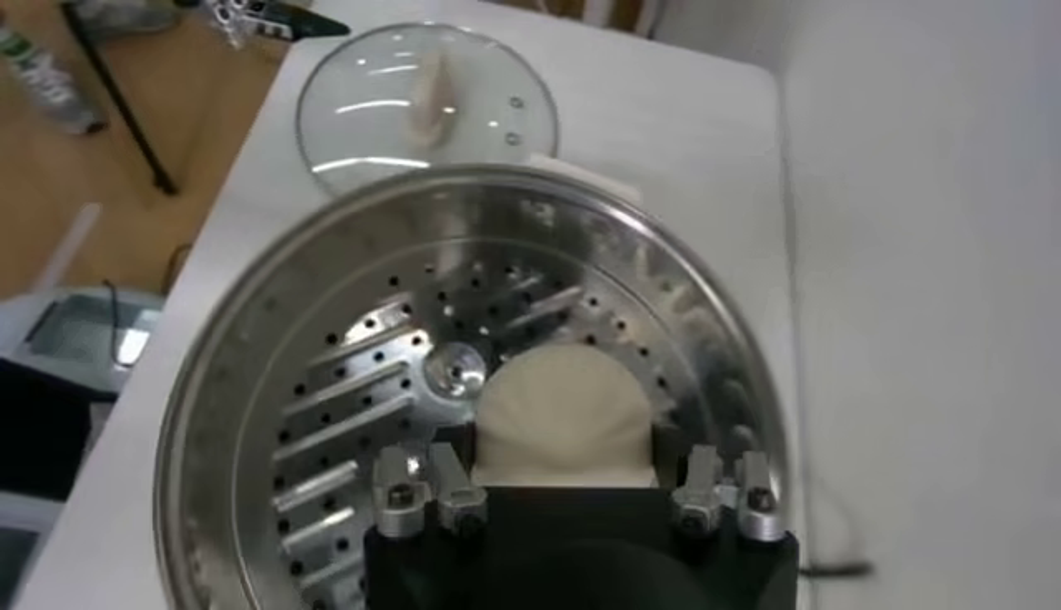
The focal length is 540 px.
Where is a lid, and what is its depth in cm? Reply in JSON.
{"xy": [421, 98], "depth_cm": 55.3}
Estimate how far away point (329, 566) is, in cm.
29.0
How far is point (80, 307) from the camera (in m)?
0.999
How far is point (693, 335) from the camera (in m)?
0.329
